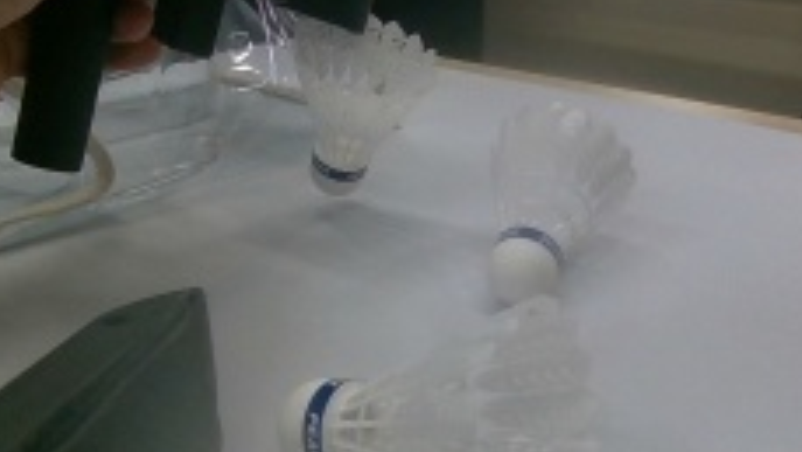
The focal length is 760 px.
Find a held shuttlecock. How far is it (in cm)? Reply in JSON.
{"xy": [362, 82], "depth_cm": 33.0}
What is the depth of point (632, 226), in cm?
34.5
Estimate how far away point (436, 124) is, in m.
0.484
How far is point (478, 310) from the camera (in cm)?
28.1
